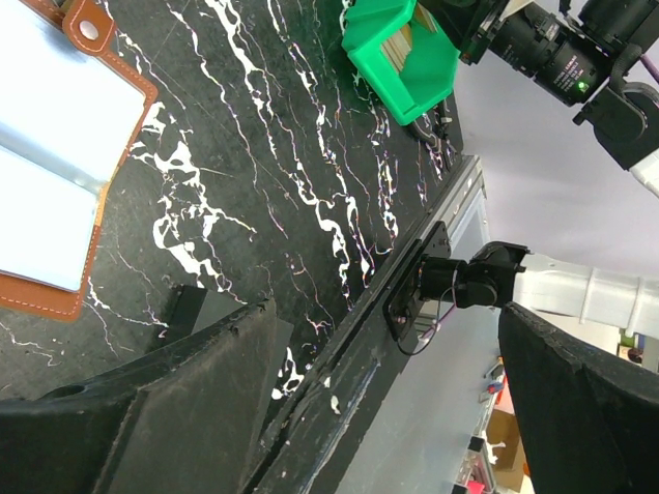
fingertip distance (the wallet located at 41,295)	176 mm.
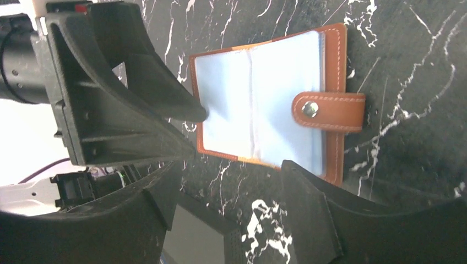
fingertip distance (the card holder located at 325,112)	69 mm.
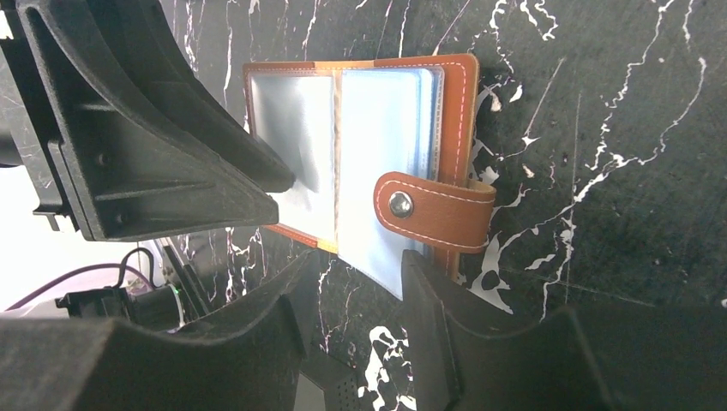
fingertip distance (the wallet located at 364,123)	58 mm.
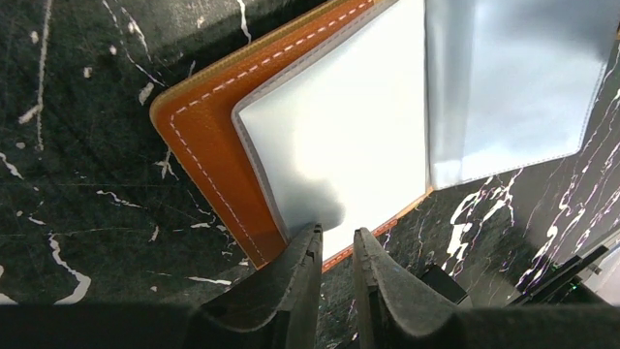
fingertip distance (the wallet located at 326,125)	49 mm.
